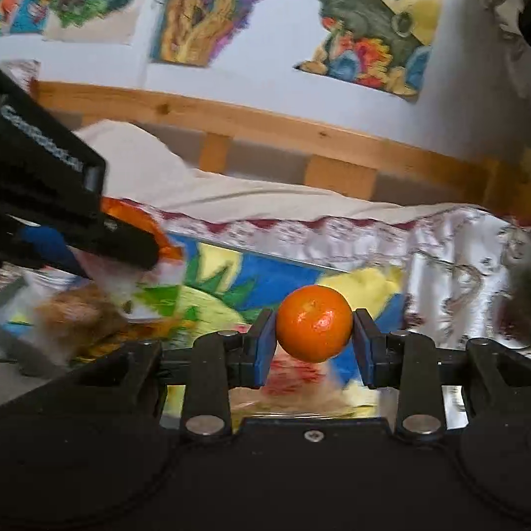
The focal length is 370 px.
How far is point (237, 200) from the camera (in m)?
0.54
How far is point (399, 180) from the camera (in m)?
0.63
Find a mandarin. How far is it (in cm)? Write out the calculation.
Location: (314, 323)
Opposite edges: (303, 361), (325, 286)
Apparent span = sqrt((325 - 303)^2 + (361 - 286)^2) = 78 px
Actual span ≈ 2.9 cm
Depth = focal length * actual span / apparent span = 370 * 2.9 / 78 = 13.8 cm
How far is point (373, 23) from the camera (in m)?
0.61
